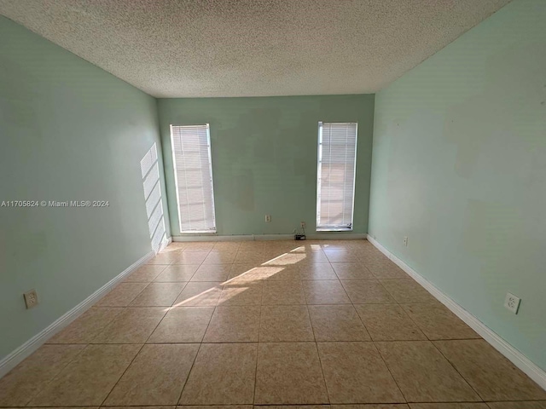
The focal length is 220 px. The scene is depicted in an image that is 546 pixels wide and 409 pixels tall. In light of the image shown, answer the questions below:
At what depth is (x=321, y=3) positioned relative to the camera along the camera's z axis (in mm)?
1438

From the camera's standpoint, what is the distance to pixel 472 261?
1781 mm

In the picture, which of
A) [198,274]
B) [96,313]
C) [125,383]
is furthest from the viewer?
[198,274]

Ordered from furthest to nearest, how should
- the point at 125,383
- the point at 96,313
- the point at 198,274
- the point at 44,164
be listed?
the point at 198,274
the point at 96,313
the point at 44,164
the point at 125,383

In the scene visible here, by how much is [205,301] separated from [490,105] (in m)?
2.92

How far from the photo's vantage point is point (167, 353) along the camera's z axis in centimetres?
159

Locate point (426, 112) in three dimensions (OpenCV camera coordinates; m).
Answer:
(1.61, -0.97, 2.25)

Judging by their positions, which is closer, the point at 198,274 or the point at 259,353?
the point at 259,353

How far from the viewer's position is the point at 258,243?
12.5 ft

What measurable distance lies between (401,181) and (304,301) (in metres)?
1.94

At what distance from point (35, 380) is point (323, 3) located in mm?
3099

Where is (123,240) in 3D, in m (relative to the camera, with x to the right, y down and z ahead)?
(-1.82, 0.44, 2.63)

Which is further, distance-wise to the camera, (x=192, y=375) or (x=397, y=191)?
(x=397, y=191)

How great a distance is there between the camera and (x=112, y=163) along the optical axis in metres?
2.45

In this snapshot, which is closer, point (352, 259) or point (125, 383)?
point (125, 383)

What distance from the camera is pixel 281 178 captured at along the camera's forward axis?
12.2 feet

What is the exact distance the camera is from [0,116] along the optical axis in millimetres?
1432

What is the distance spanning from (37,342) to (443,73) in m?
4.09

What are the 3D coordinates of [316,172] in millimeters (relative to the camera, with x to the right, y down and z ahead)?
(736, -547, 3684)

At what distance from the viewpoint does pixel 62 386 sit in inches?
53.1

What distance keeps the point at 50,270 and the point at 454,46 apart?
3896 millimetres

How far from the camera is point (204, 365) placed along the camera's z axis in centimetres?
148

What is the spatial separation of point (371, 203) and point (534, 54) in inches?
101
